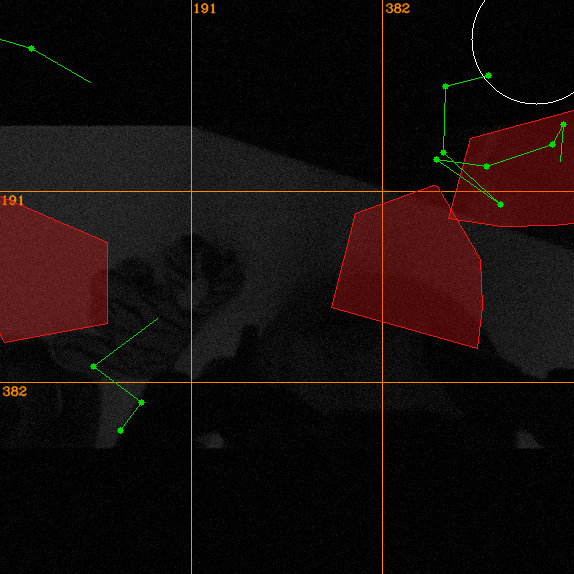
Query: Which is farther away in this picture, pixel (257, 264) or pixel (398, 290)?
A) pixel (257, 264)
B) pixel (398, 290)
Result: A
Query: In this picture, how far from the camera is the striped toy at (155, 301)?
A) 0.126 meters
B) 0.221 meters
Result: B
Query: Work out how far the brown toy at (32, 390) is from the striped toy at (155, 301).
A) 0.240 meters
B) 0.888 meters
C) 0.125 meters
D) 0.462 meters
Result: C
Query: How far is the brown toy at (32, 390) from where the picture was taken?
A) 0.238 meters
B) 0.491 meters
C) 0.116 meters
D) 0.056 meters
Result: A
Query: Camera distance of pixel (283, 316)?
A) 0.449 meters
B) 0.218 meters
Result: B
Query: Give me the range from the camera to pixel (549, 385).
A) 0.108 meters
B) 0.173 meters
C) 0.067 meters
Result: A
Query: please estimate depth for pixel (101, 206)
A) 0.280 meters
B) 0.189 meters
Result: A
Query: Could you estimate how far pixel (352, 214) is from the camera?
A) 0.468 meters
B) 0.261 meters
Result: B
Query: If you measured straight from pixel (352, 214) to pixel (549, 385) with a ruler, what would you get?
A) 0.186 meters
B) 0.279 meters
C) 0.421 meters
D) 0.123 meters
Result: A
